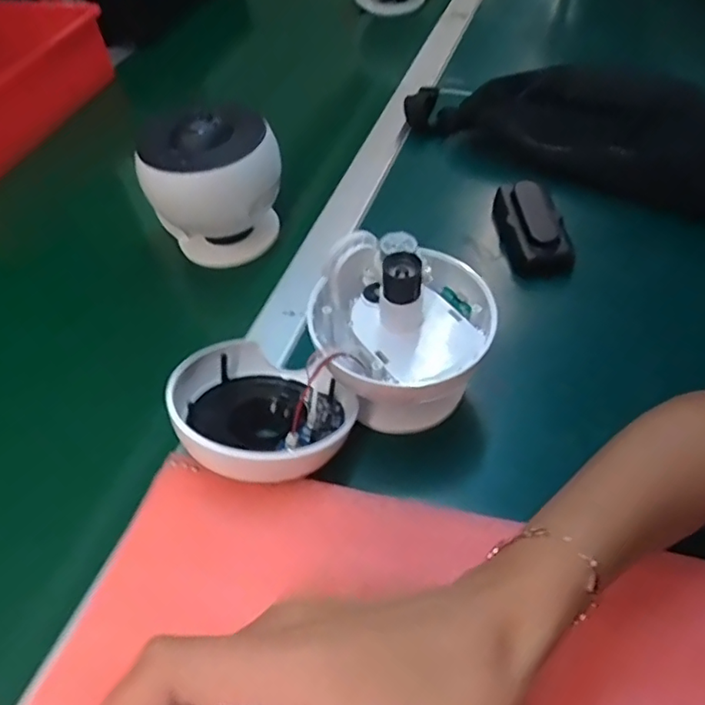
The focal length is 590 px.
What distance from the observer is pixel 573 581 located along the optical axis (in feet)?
0.678

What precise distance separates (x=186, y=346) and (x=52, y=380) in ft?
0.456

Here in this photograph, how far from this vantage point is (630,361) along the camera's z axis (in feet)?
2.128

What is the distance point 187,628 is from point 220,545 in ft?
0.154

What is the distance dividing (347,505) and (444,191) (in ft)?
1.183

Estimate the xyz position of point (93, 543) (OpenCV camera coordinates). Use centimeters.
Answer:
(-26.3, 19.5, 60.2)

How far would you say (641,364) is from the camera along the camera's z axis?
647mm

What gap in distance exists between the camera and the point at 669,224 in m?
0.522

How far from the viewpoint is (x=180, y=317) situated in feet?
2.092

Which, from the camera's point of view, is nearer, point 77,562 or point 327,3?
point 77,562

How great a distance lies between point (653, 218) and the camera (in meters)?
0.531

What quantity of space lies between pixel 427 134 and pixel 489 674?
0.583 m

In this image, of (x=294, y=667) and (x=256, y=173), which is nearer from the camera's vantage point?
(x=294, y=667)

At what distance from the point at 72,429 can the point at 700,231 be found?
634 mm

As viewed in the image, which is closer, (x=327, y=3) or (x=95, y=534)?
(x=95, y=534)

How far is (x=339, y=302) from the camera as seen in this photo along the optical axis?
41.4 cm

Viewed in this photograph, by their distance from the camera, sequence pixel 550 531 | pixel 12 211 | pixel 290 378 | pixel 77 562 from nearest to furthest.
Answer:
pixel 550 531, pixel 290 378, pixel 77 562, pixel 12 211

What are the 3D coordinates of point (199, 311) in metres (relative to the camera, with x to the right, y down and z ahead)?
(-0.165, -0.044, 0.636)

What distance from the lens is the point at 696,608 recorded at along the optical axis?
305 mm

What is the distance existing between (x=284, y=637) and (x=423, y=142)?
57.5 cm

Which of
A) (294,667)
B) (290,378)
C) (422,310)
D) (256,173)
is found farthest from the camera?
(256,173)

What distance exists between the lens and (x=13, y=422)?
23.65 inches

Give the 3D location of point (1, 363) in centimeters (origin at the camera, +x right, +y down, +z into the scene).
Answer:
(-35.7, 1.1, 60.4)
